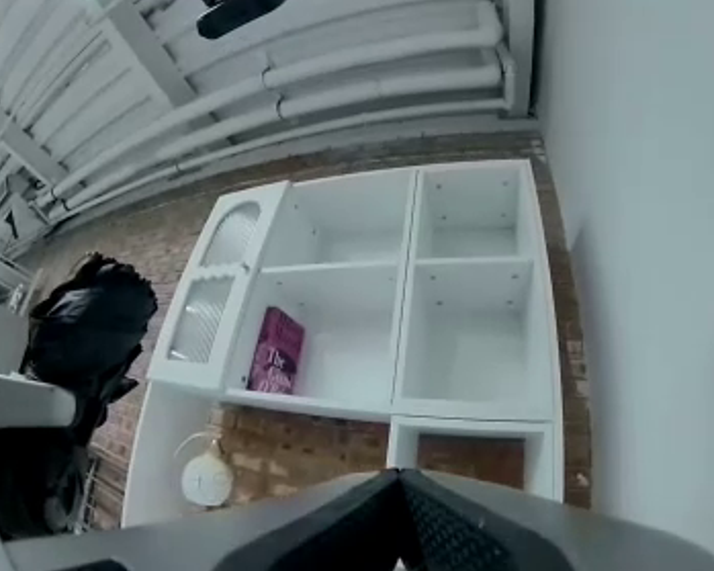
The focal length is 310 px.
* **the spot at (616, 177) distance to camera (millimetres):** 552
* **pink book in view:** Y.
